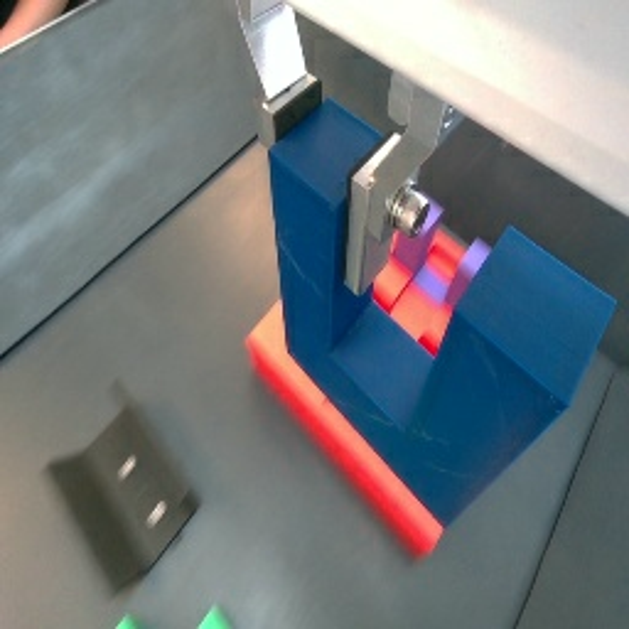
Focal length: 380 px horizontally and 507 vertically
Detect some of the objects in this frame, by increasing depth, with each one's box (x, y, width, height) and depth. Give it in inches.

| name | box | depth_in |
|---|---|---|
| red block | [246, 302, 196, 253] | 13.2 |
| black metal bracket | [49, 405, 148, 185] | 14.9 |
| purple block | [445, 238, 46, 69] | 14.9 |
| red block | [391, 283, 61, 73] | 16.6 |
| purple block | [393, 199, 49, 76] | 16.7 |
| red block | [373, 258, 40, 54] | 17.1 |
| purple block | [413, 265, 37, 37] | 17.5 |
| red block | [428, 229, 39, 51] | 17.8 |

